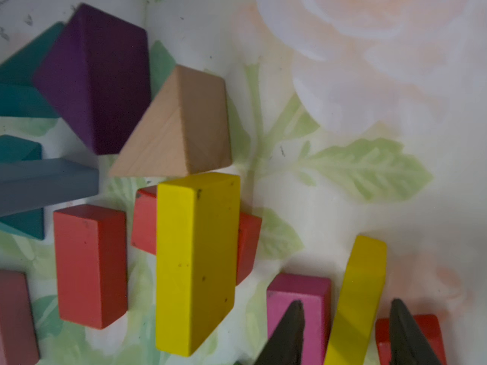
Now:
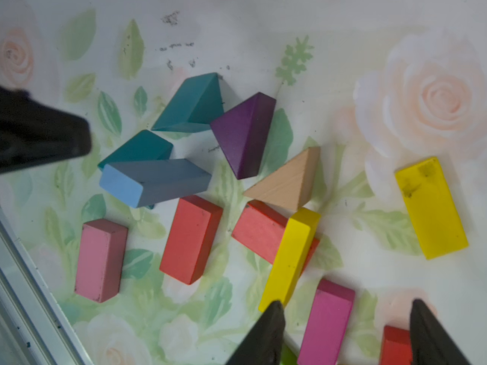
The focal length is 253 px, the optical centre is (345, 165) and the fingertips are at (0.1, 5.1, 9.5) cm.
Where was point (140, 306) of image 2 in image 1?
out of view
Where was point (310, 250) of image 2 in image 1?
[244, 235]
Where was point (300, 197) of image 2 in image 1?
[190, 153]
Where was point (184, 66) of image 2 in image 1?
[20, 28]
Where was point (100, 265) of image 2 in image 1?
out of view
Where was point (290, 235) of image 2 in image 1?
[167, 214]
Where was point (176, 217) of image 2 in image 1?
[57, 240]
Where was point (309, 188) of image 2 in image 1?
[224, 145]
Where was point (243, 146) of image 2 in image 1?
[90, 100]
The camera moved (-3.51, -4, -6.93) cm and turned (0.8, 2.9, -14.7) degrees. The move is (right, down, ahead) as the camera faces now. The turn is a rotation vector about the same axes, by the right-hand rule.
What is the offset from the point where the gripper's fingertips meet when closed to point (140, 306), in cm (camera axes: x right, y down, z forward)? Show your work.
In image 1: out of view, so can't triangulate
Depth ≈ 22.6 cm
Right of the camera ≈ -18.4 cm
Down from the camera ≈ 11.7 cm
From the fingertips = (right, down, depth) - fingertips = (-18.4, 11.7, 22.6) - (0.1, 5.1, 9.5) = (-18.5, 6.6, 13.1) cm
Is that point where the fingertips would close? no
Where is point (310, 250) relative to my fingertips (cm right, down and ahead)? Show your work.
In image 1: (244, 235)
Lens distortion: small
Corrected for the turn = (244, 235) rotated by (-0.8, -2.9, 14.7) degrees = (213, 210)
Shift in x = 213 - 310 = -97 px
Pixels from centre = 213 - 345 = -132 px
Depth = (focal length * move right - pixels from centre * move ahead) / shift = (253 * (-3.51) - (-132) * (-6.93)) / (-97) = (-888.03 - 914.76) / (-97) = -1802.79 / (-97) = 18.6 cm
Right of the camera ≈ -2.6 cm
Down from the camera ≈ 5.8 cm
From the fingertips = (right, down, depth) - fingertips = (-2.6, 5.8, 18.6) - (0.1, 5.1, 9.5) = (-2.7, 0.7, 9.1) cm
Is that point where the fingertips would close? no
